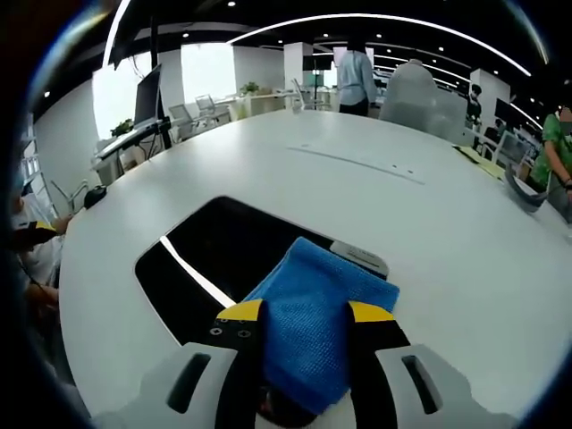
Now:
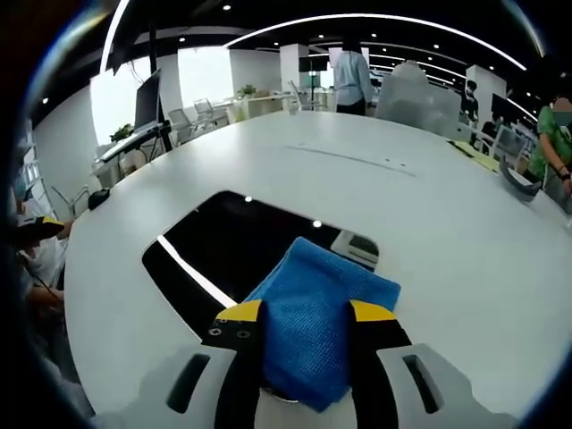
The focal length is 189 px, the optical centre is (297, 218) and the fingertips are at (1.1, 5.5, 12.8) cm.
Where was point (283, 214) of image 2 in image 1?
[283, 224]
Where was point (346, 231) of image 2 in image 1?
[340, 242]
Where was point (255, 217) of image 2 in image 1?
[255, 219]
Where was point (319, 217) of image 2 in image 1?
[317, 228]
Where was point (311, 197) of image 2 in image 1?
[313, 204]
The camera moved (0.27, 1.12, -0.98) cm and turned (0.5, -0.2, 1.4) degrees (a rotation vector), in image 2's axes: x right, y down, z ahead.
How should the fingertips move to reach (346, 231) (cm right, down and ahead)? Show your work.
In image 1: (340, 242)
Lens distortion: too large to triangulate
Estimated depth: about 18.9 cm
Right of the camera = (x - centre x) * depth / focal length = (346 - 297) * 18.9 / 189 = 4.9 cm
Down from the camera = (y - centre y) * depth / focal length = (231 - 218) * 18.9 / 189 = 1.3 cm
Offset = (right, down, depth) - fingertips = (4.9, 1.3, 18.9) - (1.1, 5.5, 12.8) = (3.8, -4.2, 6.1) cm
Between the fingers? no
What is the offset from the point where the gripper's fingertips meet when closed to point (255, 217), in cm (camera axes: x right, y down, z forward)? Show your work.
In image 1: (255, 219)
Lens distortion: small
With the camera's turn undone = (255, 219) rotated by (-0.5, 0.2, -1.4) degrees = (256, 222)
Parallax in y = 222 - 217 = 5 px, too small to triangulate
Estimated depth: about 21.4 cm
Right of the camera = (x - centre x) * depth / focal length = (255 - 297) * 21.4 / 189 = -4.8 cm
Down from the camera = (y - centre y) * depth / focal length = (217 - 218) * 21.4 / 189 = -0.1 cm
Offset = (right, down, depth) - fingertips = (-4.8, -0.1, 21.4) - (1.1, 5.5, 12.8) = (-5.9, -5.6, 8.6) cm
Between the fingers? no
